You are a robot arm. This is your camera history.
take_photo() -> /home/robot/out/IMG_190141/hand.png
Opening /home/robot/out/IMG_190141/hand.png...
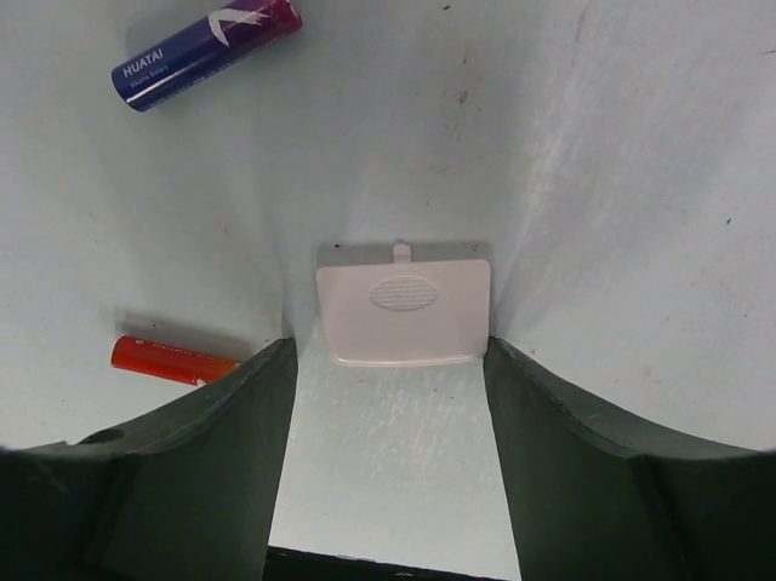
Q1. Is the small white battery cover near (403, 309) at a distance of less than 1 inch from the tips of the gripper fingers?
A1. yes

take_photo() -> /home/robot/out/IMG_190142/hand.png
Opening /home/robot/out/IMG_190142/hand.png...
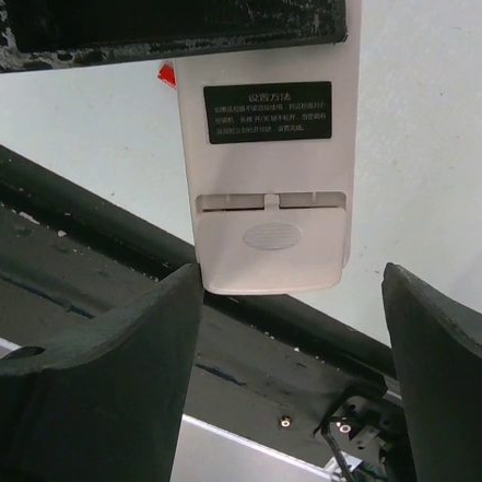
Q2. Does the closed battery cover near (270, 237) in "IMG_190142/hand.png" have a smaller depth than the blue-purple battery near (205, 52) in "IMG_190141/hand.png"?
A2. no

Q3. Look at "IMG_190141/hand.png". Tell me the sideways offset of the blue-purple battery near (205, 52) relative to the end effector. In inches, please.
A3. 1.5 inches to the left

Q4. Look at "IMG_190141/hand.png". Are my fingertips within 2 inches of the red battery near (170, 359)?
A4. no

